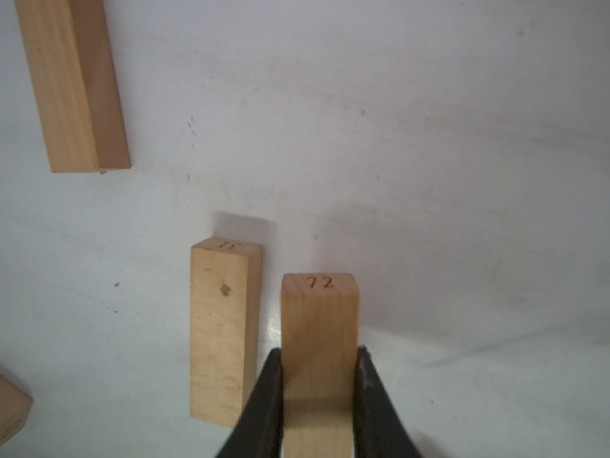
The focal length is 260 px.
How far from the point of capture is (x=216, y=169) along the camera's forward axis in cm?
10.9

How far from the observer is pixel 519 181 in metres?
0.087

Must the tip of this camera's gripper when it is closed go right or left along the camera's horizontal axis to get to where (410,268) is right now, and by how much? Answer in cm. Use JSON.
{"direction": "right", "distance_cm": 3.9}

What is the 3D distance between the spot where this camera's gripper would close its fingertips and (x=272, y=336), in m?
0.029

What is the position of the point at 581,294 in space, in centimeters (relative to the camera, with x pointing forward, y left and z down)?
(9.0, -10.2, 2.2)

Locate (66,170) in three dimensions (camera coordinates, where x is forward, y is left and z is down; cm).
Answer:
(10.7, 9.6, -2.3)

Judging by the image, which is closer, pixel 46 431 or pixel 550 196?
pixel 550 196

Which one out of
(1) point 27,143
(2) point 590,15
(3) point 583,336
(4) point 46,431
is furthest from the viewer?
(4) point 46,431

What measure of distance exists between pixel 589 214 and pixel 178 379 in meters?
0.188

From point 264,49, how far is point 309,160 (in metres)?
0.042

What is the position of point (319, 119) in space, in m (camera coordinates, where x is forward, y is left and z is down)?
(0.096, -0.006, -0.040)

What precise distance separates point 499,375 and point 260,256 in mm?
108

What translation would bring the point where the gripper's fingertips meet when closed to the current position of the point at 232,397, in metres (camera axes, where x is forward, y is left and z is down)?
(0.015, 0.033, 0.020)

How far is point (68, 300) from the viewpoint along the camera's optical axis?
5.54 inches

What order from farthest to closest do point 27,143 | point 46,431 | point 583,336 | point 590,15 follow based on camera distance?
point 46,431, point 27,143, point 583,336, point 590,15

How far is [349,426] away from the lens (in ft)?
0.280

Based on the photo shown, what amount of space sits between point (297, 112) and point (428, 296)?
86 millimetres

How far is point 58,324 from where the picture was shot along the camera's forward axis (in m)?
0.146

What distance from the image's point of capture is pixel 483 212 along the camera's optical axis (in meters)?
0.091

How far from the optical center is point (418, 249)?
3.89 inches

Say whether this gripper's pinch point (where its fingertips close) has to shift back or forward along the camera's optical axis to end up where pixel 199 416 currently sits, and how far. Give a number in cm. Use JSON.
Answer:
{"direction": "forward", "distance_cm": 2.2}

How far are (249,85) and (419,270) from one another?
0.095 metres

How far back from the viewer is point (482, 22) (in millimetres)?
79

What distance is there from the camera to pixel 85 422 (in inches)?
6.18

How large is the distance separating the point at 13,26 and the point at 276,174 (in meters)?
0.133

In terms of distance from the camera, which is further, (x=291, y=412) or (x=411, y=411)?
(x=411, y=411)
